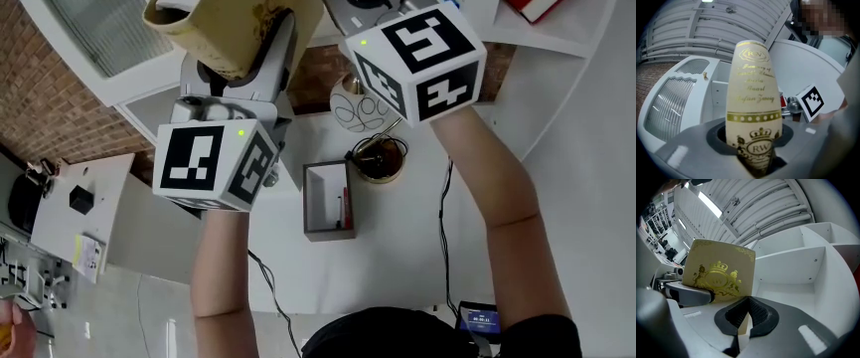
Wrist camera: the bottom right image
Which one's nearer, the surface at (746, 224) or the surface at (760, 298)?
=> the surface at (760, 298)
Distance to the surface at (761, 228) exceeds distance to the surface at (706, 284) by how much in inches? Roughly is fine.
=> 32 inches
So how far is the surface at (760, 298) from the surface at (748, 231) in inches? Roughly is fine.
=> 49 inches
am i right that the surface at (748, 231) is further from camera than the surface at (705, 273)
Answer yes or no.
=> yes
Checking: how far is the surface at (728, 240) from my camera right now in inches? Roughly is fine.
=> 74 inches
